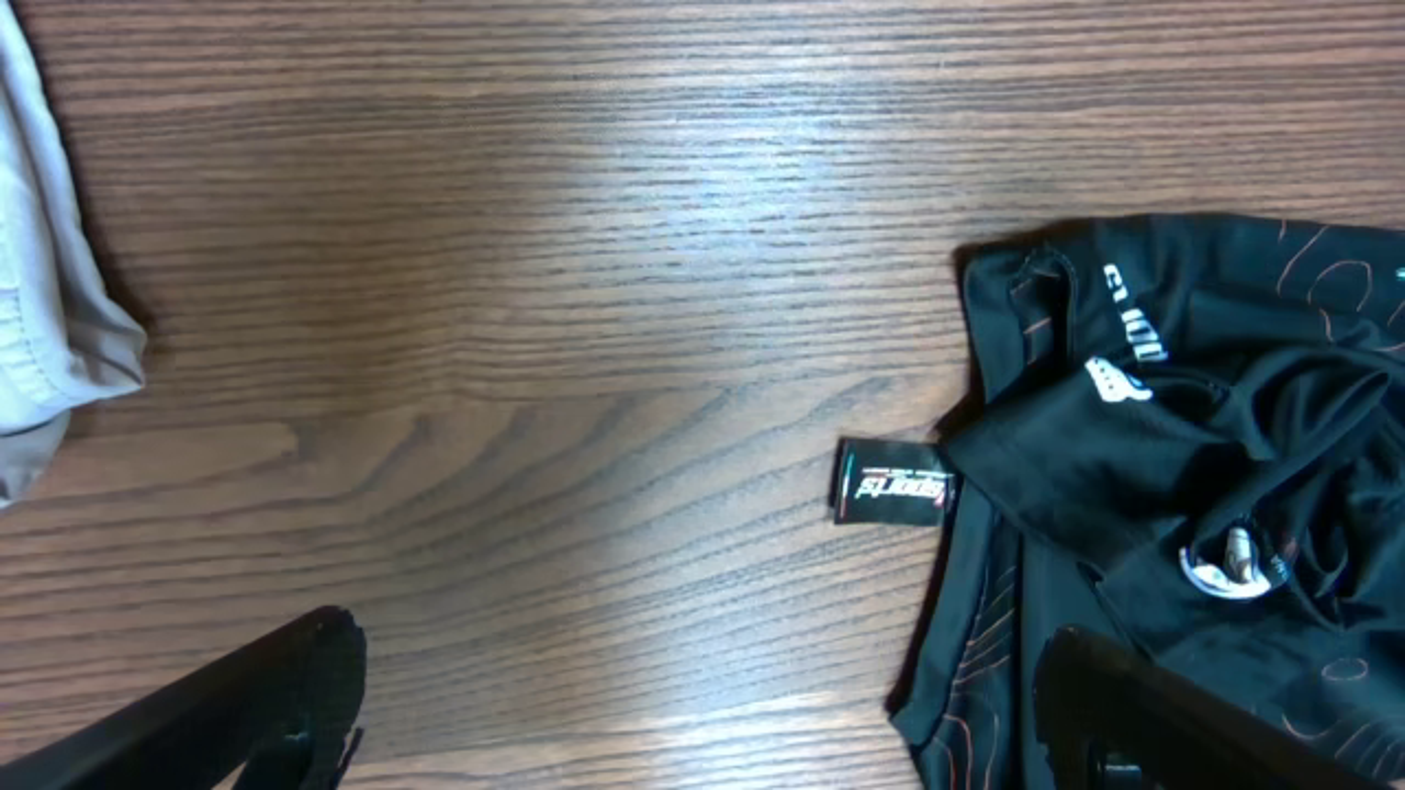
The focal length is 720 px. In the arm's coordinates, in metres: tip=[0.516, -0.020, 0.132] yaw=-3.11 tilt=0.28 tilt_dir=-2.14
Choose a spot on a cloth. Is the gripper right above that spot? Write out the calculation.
Cloth: at (71, 339)
Spot straight below the gripper: (632, 407)
Error right in the picture ≈ -0.138 m
Error up in the picture ≈ 0.027 m
Picture right, in the arm's axes = (cos(yaw), sin(yaw)) = (cos(-3.11), sin(-3.11)) = (-1.000, -0.032)
Picture up, in the arm's axes = (-sin(yaw), cos(yaw)) = (0.032, -1.000)
Move = error right * picture right + error up * picture up = -0.138 * (-1.000, -0.032) + 0.027 * (0.032, -1.000) = (0.139, -0.023) m
New position = tip + move = (0.516, -0.020) + (0.139, -0.023) = (0.655, -0.043) m
Distance to move = sqrt(0.139^2 + (-0.023)^2) = 0.141 m
Lined up (within 0.02 m)? 0.141 >= 0.02, so no
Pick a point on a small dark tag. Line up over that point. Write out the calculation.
Small dark tag: at (894, 486)
Spot straight below the gripper: (632, 407)
Error right in the picture ≈ 0.089 m
Error up in the picture ≈ -0.030 m
Picture right, in the arm's axes = (cos(yaw), sin(yaw)) = (cos(-3.11), sin(-3.11)) = (-1.000, -0.032)
Picture up, in the arm's axes = (-sin(yaw), cos(yaw)) = (0.032, -1.000)
Move = error right * picture right + error up * picture up = 0.089 * (-1.000, -0.032) + (-0.030) * (0.032, -1.000) = (-0.090, 0.027) m
New position = tip + move = (0.516, -0.020) + (-0.090, 0.027) = (0.426, 0.007) m
Distance to move = sqrt((-0.090)^2 + 0.027^2) = 0.094 m
Lined up already (within 0.02 m)? 0.094 >= 0.02, so no
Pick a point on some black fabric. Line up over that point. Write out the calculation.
Black fabric: at (1188, 339)
Spot straight below the gripper: (632, 407)
Error right in the picture ≈ 0.185 m
Error up in the picture ≈ 0.022 m
Picture right, in the arm's axes = (cos(yaw), sin(yaw)) = (cos(-3.11), sin(-3.11)) = (-1.000, -0.032)
Picture up, in the arm's axes = (-sin(yaw), cos(yaw)) = (0.032, -1.000)
Move = error right * picture right + error up * picture up = 0.185 * (-1.000, -0.032) + 0.022 * (0.032, -1.000) = (-0.184, -0.028) m
New position = tip + move = (0.516, -0.020) + (-0.184, -0.028) = (0.332, -0.048) m
Distance to move = sqrt((-0.184)^2 + (-0.028)^2) = 0.186 m
Lined up already (within 0.02 m)? 0.186 >= 0.02, so no
